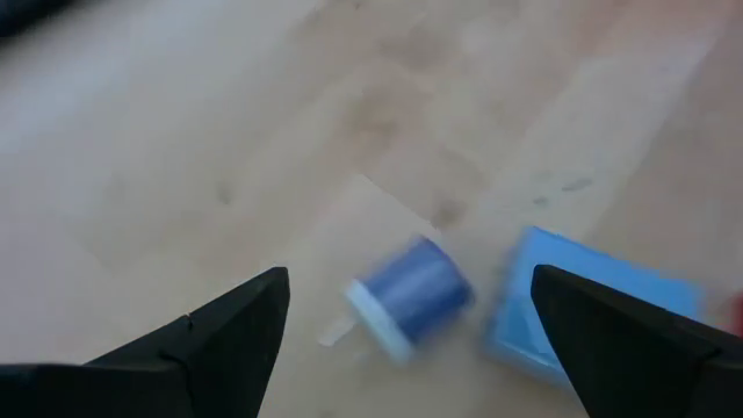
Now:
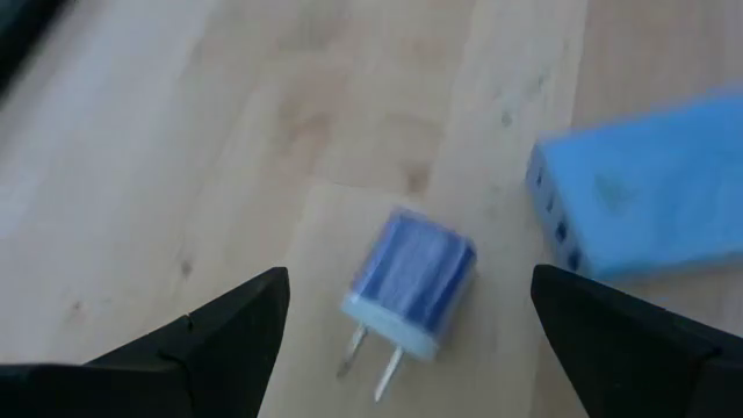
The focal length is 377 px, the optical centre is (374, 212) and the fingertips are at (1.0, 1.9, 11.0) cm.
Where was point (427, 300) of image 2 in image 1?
[416, 320]
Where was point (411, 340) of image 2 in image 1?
[394, 342]
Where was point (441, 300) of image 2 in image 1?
[427, 325]
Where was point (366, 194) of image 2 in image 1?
[399, 208]
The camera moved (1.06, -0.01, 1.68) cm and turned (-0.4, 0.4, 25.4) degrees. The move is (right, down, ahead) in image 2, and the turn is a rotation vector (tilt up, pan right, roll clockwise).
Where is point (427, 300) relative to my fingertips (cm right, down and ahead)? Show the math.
In image 1: (416, 320)
Lens distortion: small
With the camera's turn undone = (416, 320) rotated by (0.4, -0.4, -25.4) degrees = (455, 289)
Shift in x = 455 - 427 = 28 px
Pixels from centre = 455 - 374 = 81 px
Depth = (focal length * move right - pixels from centre * move ahead) / shift = (377 * 1.06 - 81 * 1.68) / 28 = (399.62 - 136.08) / 28 = 263.54 / 28 = 9.4 cm
Right of the camera = (x - centre x) * depth / focal length = (427 - 374) * 9.4 / 377 = 1.3 cm
Down from the camera = (y - centre y) * depth / focal length = (300 - 212) * 9.4 / 377 = 2.2 cm
Offset = (right, down, depth) - fingertips = (1.3, 2.2, 9.4) - (1.0, 1.9, 11.0) = (0.3, 0.3, -1.6) cm
Would closing now pinch that exact spot? yes
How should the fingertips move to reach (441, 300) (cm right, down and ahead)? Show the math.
In image 1: (427, 325)
Lens distortion: small
With the camera's turn undone = (427, 325) rotated by (0.4, -0.4, -25.4) degrees = (467, 289)
Shift in x = 467 - 441 = 26 px
Pixels from centre = 467 - 374 = 93 px
Depth = (focal length * move right - pixels from centre * move ahead) / shift = (377 * 1.06 - 93 * 1.68) / 26 = (399.62 - 156.24) / 26 = 243.38 / 26 = 9.4 cm
Right of the camera = (x - centre x) * depth / focal length = (441 - 374) * 9.4 / 377 = 1.7 cm
Down from the camera = (y - centre y) * depth / focal length = (300 - 212) * 9.4 / 377 = 2.2 cm
Offset = (right, down, depth) - fingertips = (1.7, 2.2, 9.4) - (1.0, 1.9, 11.0) = (0.7, 0.3, -1.6) cm
Would closing now pinch that exact spot? yes
